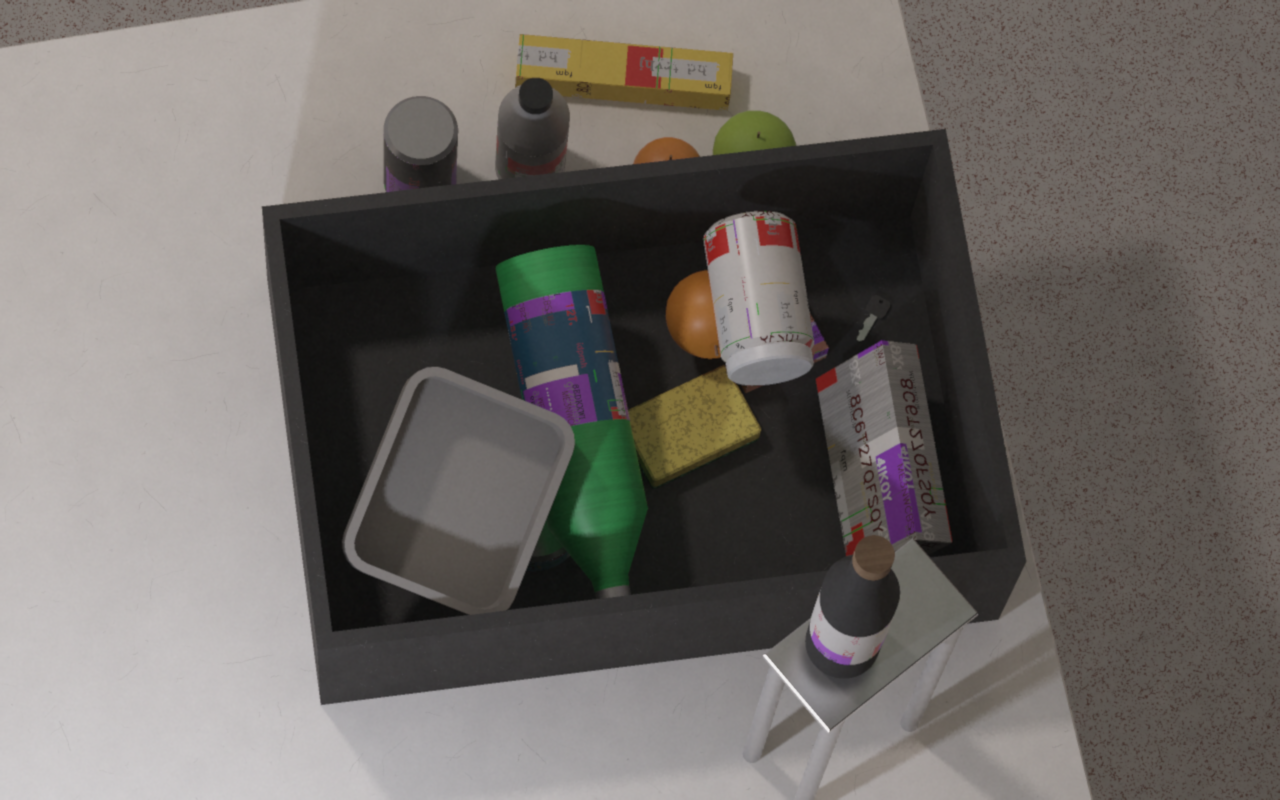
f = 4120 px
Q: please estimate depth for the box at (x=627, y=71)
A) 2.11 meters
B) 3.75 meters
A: B)
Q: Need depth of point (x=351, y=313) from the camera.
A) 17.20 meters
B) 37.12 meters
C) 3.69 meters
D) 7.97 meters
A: C)
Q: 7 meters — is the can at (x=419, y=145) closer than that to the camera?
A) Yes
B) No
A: A)
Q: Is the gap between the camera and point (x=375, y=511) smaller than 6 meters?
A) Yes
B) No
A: A)
